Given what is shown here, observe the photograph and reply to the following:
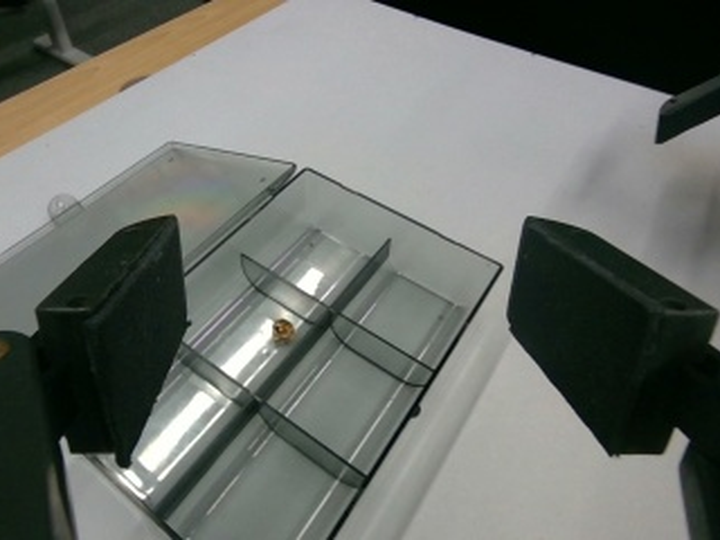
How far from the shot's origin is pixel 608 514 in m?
0.226

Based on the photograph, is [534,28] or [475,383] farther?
[534,28]

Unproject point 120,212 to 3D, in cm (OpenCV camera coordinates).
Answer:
(-15.8, -3.8, 30.7)

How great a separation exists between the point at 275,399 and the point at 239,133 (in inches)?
8.80

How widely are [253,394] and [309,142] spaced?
8.64 inches

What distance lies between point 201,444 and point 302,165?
211 mm

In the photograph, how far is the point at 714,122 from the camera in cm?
43.2

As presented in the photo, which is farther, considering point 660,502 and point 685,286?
point 685,286

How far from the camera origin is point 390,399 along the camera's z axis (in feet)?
0.810

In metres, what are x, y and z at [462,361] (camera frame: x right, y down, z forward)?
(0.054, 0.049, 0.267)

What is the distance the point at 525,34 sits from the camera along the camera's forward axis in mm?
592

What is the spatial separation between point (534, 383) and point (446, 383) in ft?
0.151

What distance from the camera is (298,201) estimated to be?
296 mm

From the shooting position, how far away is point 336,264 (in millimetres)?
299

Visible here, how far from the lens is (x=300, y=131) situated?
382mm

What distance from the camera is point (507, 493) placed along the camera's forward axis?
22.6cm

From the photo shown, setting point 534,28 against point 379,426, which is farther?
point 534,28

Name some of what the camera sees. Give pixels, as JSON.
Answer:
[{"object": "smoky clear plastic organiser box", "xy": [320, 347]}]
